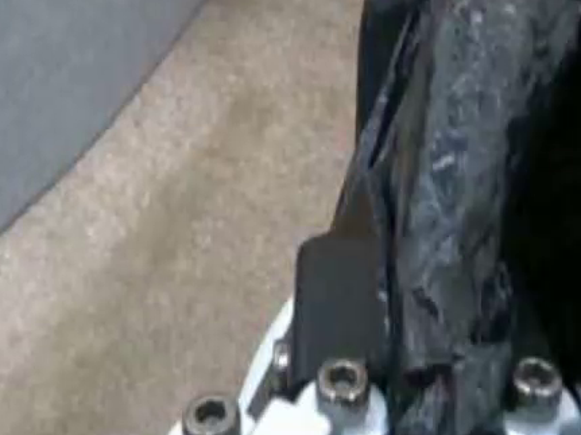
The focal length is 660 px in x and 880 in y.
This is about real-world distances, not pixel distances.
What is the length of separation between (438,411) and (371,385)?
0.01 meters

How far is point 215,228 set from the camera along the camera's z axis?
0.59 m

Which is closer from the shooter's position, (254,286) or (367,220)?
(367,220)

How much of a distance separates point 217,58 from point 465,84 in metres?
0.61

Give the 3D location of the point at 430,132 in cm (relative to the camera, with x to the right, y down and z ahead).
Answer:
(2.3, -1.0, 10.6)

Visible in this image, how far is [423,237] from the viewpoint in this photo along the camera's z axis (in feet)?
0.34

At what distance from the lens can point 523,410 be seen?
9.6 cm

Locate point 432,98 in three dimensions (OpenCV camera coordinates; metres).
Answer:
(0.023, -0.015, 0.108)

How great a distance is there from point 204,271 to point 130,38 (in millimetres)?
183

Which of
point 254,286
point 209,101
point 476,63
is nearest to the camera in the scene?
point 476,63

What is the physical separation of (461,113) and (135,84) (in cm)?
57.9

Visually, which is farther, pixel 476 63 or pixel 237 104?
pixel 237 104

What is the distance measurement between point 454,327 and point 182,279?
0.47 metres

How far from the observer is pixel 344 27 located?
742 millimetres

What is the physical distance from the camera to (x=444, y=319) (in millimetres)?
99

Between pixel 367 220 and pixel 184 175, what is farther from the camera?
pixel 184 175

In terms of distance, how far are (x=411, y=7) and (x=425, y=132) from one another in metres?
0.04

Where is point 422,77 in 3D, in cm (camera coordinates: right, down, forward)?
(2.3, -1.8, 11.4)

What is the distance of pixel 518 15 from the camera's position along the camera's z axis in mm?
108

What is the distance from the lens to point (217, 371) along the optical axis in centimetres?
51.7

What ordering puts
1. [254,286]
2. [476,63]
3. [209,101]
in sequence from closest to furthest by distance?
1. [476,63]
2. [254,286]
3. [209,101]

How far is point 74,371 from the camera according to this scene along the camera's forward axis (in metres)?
0.51

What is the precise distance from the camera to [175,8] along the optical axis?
0.68 m
